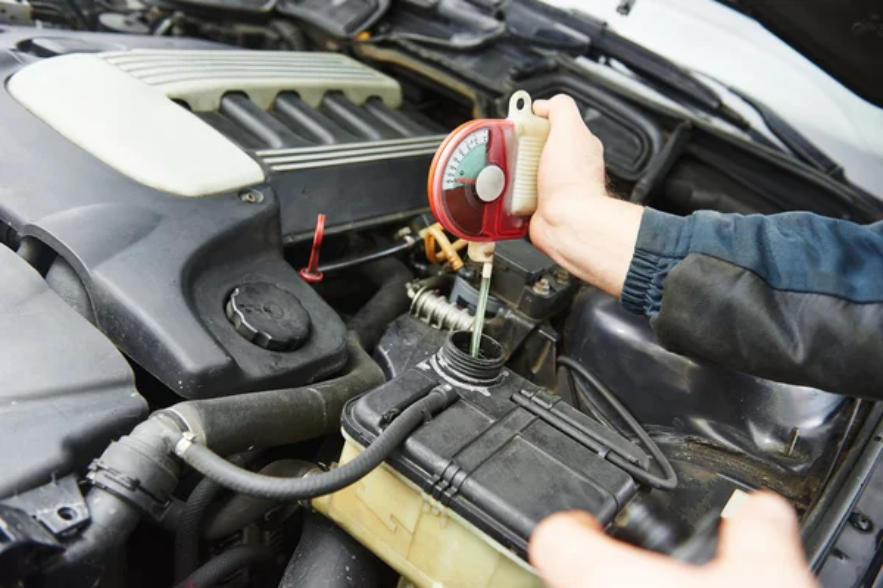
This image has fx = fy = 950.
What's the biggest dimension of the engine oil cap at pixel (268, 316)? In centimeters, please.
8.2 cm
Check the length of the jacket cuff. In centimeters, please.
8.7 cm
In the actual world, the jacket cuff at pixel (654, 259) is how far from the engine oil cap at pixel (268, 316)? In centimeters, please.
35.9 cm
